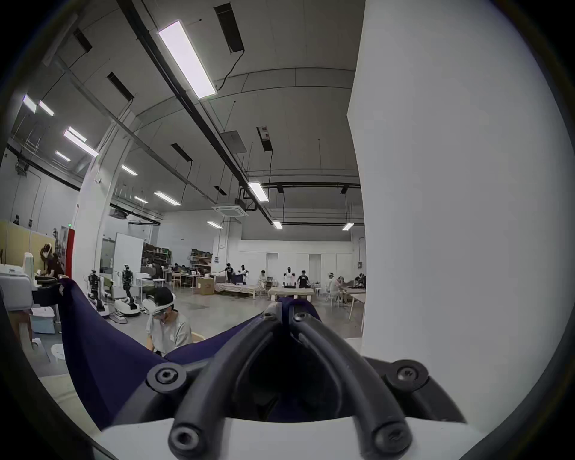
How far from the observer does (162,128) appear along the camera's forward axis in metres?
3.828

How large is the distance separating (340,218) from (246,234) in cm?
530.2

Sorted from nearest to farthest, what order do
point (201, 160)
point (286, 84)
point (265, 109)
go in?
point (286, 84) → point (265, 109) → point (201, 160)

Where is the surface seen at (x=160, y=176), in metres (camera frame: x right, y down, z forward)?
(-5.915, -2.534, 6.283)

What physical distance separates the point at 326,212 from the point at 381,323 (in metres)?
8.896

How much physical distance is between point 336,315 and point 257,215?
6.297 metres

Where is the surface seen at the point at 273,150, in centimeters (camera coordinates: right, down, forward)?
(-49.3, -275.4, 543.0)

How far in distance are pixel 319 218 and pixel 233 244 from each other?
4.872 m

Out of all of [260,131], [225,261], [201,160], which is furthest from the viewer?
[225,261]

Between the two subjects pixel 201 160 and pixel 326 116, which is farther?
pixel 201 160

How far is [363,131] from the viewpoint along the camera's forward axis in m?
1.120

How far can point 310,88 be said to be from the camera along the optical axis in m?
3.039

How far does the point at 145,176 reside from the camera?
19.983 feet

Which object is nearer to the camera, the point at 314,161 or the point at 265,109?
the point at 265,109

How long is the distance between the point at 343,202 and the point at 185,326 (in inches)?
361.00

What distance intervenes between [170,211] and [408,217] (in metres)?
12.093

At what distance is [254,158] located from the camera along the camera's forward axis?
5928 millimetres

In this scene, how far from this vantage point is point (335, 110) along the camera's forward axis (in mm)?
3608

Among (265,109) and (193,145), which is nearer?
(265,109)

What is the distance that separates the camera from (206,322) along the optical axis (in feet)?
11.699

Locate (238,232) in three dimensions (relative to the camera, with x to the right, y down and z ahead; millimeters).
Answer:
(-2600, 109, 8849)

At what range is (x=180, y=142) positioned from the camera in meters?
4.617

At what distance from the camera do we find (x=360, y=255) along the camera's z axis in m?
8.118
